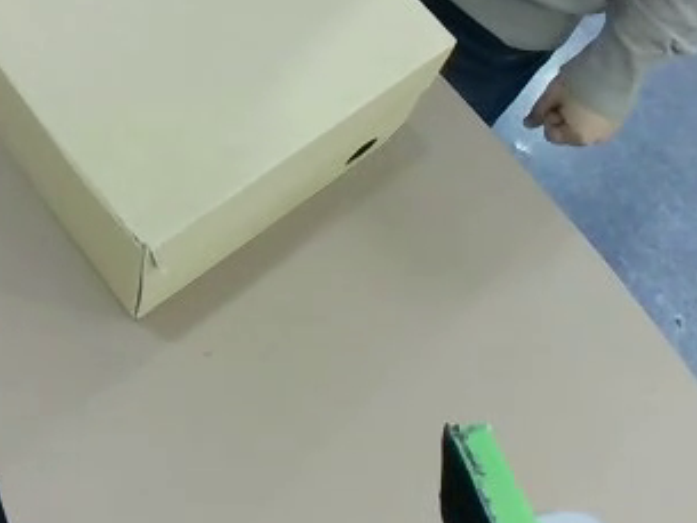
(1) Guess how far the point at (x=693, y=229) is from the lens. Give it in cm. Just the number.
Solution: 155.2
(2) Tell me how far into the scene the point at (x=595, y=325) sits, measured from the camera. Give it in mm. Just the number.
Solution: 488
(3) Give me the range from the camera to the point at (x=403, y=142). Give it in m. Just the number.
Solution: 0.503
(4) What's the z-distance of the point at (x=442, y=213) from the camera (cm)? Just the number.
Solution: 49.4
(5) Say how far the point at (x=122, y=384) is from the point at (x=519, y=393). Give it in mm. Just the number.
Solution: 222
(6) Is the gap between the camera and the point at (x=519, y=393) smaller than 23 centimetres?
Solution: nope
